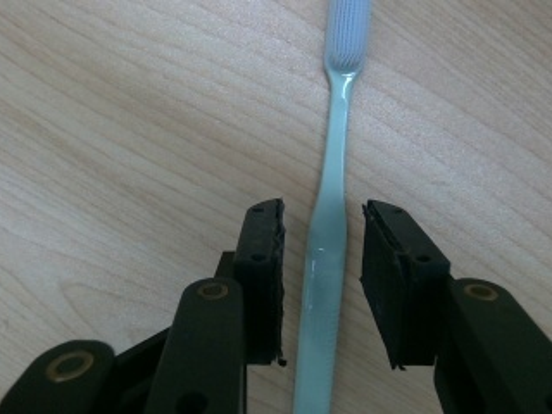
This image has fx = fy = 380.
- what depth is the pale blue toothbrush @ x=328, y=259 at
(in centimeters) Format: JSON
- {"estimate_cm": 12.3}
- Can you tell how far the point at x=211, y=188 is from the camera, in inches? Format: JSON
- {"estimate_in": 4.9}
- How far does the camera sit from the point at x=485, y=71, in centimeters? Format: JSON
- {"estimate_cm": 11.3}
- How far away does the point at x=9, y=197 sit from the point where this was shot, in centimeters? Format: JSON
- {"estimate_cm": 12.9}
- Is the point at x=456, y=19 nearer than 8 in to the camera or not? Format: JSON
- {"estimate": true}
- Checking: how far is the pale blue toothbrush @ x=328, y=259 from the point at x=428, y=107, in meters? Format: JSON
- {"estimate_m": 0.058}
